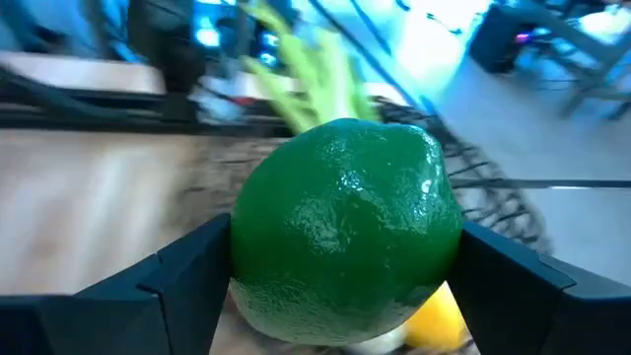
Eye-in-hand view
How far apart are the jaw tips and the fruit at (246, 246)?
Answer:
approx 1.4 in
